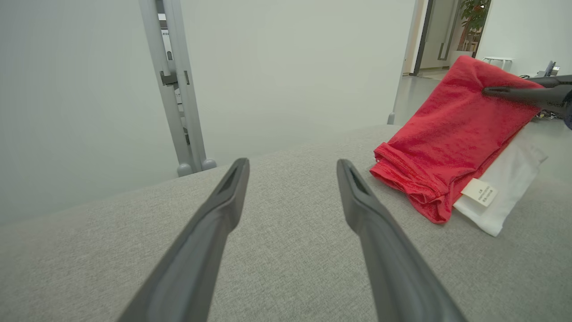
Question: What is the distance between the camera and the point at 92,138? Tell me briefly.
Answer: Somewhere near 0.518 m.

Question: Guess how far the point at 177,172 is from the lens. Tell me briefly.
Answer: Roughly 0.663 m from the viewpoint.

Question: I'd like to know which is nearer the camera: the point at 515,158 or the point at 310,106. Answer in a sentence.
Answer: The point at 515,158 is the nearer one.

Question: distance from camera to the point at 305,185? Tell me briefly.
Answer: Estimated at 0.326 m.

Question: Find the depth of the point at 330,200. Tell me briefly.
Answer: Roughly 0.294 m.

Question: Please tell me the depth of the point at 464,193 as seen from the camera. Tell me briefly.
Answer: Looks like 0.268 m.

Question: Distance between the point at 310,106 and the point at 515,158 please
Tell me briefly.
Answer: approx 0.627 m

